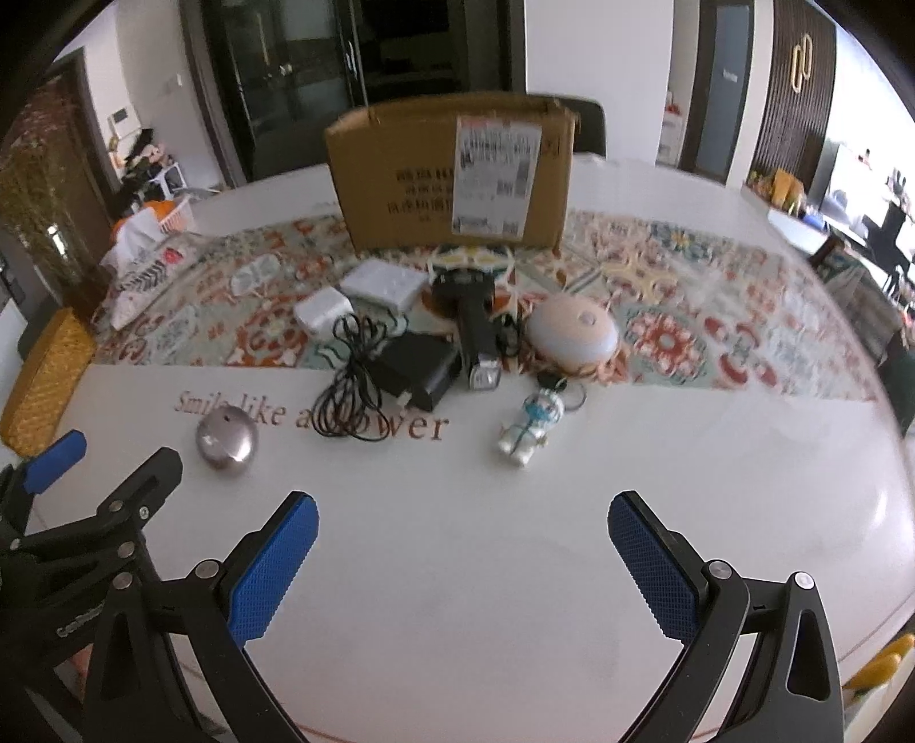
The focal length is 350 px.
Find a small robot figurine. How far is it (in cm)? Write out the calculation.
Pixel: (541, 411)
Endpoints: (507, 455), (558, 394)
Size in pixels = sqrt((558 - 507)^2 + (455 - 394)^2) = 80 px
Actual size: about 5.0 cm
Distance = focal length * actual size / size in pixels = 350 * 5.0 / 80 = 21.9 cm
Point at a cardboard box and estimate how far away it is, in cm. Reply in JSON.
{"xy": [433, 168], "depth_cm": 27.6}
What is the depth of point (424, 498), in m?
0.21
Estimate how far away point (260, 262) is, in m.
0.40
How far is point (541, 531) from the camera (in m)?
0.20
